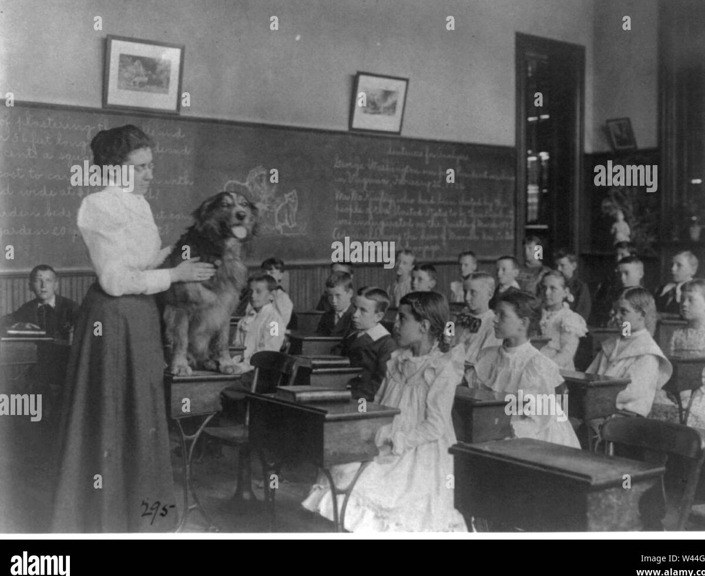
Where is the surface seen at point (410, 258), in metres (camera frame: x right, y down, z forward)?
(0.34, -0.17, 4.83)

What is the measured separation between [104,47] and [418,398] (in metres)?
2.14

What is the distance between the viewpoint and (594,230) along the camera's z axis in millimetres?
5165

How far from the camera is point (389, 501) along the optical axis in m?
3.28

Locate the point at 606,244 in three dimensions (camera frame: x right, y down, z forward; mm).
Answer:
(1644, -284, 5340)

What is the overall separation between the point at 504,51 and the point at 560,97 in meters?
0.48

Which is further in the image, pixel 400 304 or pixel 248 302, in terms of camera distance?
pixel 248 302

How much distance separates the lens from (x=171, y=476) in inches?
134

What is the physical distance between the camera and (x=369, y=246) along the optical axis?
4.97m

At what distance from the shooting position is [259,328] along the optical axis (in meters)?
4.22

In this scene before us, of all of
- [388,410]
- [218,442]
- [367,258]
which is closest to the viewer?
[388,410]

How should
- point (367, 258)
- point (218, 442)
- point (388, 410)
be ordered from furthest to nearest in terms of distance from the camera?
point (367, 258) > point (218, 442) > point (388, 410)

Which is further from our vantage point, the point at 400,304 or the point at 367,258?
the point at 367,258

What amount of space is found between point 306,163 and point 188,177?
0.89 m

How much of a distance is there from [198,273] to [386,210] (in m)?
1.67

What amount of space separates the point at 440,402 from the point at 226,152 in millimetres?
1984

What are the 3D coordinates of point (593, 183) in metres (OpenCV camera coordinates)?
(1.53, -0.66, 5.22)

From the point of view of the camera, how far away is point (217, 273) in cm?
360

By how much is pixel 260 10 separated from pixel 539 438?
2.42 m

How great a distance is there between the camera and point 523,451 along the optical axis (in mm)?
2666

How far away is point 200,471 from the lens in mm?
3785

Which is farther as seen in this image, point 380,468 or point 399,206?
point 399,206

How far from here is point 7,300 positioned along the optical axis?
3.57 meters
